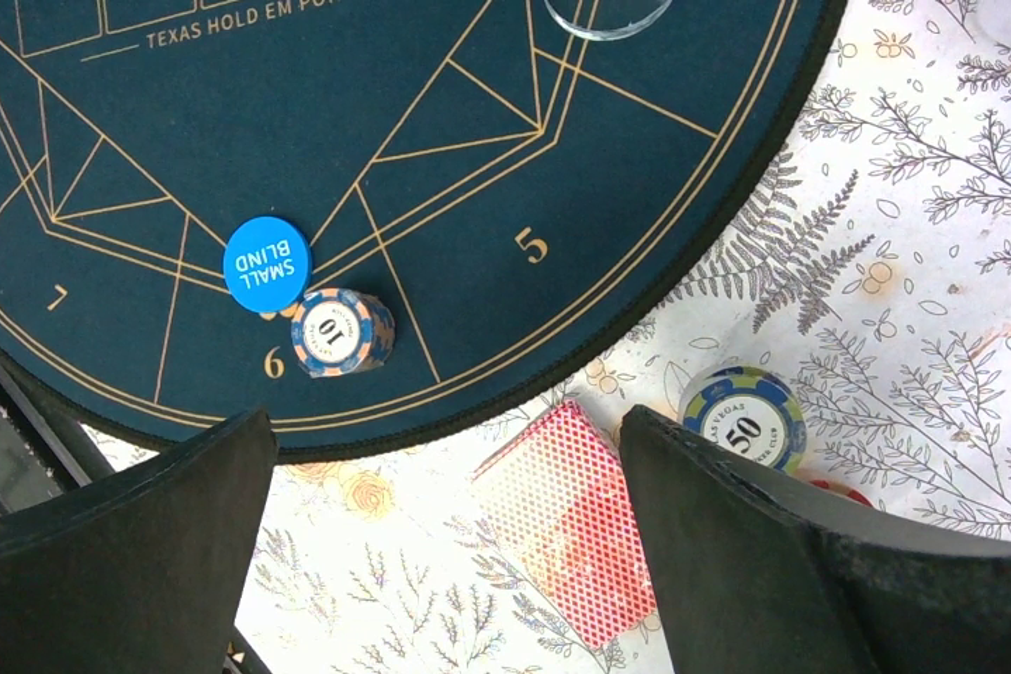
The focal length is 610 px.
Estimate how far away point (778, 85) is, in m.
0.26
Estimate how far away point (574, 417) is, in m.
0.27
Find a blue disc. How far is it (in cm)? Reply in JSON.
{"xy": [266, 256], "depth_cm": 31.7}
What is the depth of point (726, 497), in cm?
9.1
